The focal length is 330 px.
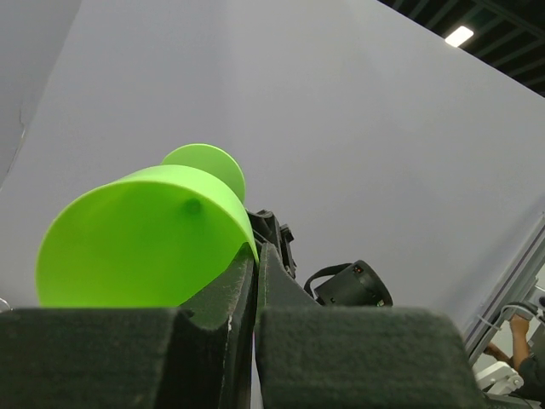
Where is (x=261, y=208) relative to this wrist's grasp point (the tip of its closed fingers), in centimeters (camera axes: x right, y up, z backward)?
(-2.3, 1.9, -53.5)

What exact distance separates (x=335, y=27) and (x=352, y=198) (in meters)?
0.324

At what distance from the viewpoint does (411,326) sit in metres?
0.033

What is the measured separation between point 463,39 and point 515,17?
260mm

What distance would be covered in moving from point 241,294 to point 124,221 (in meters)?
0.087

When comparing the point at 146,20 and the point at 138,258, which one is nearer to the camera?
the point at 138,258

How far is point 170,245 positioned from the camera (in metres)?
0.170

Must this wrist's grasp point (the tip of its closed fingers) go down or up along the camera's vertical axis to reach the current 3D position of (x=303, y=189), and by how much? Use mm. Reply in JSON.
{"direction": "up", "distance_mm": 57}

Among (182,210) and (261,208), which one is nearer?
(182,210)

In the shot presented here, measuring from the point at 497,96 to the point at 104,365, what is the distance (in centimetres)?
76.0

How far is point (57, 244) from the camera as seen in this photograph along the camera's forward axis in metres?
0.131

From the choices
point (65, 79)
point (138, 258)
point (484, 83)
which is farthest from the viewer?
point (65, 79)

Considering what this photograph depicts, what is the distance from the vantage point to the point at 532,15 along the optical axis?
6.076ft

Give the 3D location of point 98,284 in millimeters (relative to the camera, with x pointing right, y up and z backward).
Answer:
(-78, -33, -146)

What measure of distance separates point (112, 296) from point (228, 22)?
631mm

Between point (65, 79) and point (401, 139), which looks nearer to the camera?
point (401, 139)

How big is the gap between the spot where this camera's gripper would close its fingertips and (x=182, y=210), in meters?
0.046

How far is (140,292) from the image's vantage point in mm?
159

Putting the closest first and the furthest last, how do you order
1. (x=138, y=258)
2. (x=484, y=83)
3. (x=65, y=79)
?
(x=138, y=258) < (x=484, y=83) < (x=65, y=79)

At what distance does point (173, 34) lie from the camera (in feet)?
2.142

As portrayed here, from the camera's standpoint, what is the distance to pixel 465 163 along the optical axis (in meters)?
0.638

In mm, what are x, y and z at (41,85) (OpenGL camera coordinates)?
(-493, 259, -694)

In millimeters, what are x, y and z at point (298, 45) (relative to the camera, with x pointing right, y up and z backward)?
(44, 310, -632)

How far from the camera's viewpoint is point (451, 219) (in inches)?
25.94

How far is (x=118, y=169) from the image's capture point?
71.0 centimetres

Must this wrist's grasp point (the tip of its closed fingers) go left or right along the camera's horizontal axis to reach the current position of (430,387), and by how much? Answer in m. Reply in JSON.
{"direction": "right", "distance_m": 0.021}
